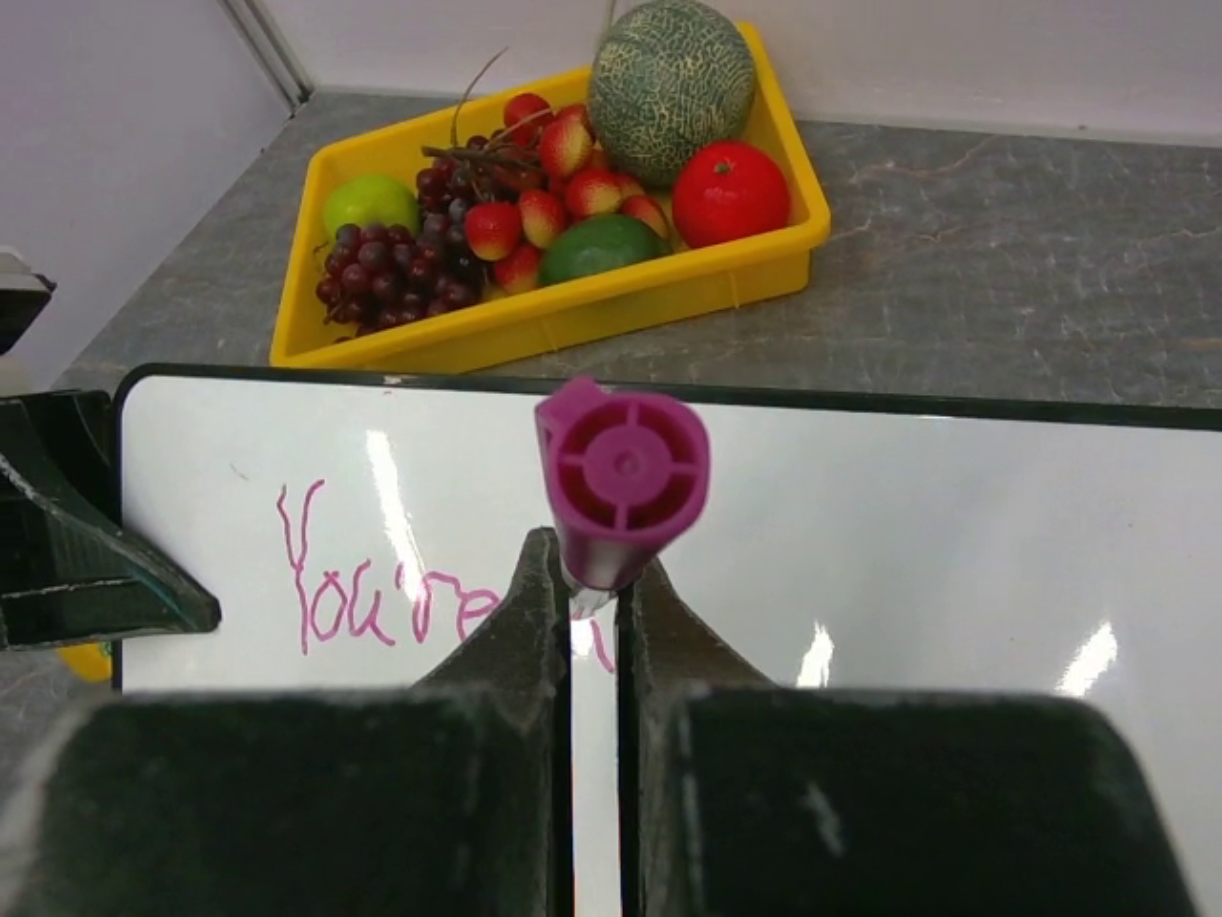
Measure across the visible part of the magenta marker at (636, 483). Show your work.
True span ≈ 1.4 cm
Opposite edges: (551, 503), (709, 468)
Span in the image = √((709 - 551)² + (503 - 468)²) = 162 px
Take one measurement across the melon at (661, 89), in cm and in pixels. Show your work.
True span ≈ 11.2 cm
Opposite edges: (598, 135), (737, 34)
Span in the image = √((737 - 598)² + (135 - 34)²) = 172 px
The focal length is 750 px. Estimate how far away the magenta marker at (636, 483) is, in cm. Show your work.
Depth = focal length × true span / span in the image = 750 × 1.4 / 162 = 6.5 cm
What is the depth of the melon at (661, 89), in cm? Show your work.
Depth = focal length × true span / span in the image = 750 × 11.2 / 172 = 48.8 cm
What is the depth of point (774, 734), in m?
0.04
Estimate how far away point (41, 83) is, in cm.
65.1
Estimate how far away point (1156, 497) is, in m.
0.19
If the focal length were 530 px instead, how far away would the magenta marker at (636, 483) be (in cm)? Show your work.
Depth = focal length × true span / span in the image = 530 × 1.4 / 162 = 4.6 cm
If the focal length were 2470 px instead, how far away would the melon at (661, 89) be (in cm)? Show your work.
Depth = focal length × true span / span in the image = 2470 × 11.2 / 172 = 160.8 cm
